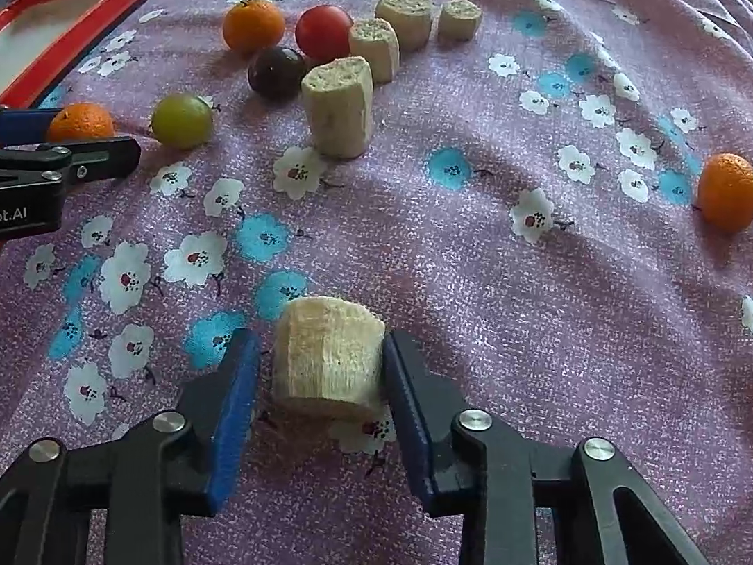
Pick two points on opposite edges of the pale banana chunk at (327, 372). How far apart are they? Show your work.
Real size ≈ 3.4 cm
Edges: (326, 418), (331, 296)
Size in the image = √((331 − 326)² + (418 − 296)²) = 122 px
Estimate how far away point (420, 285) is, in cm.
14.0
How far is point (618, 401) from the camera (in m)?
0.108
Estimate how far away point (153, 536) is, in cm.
4.8
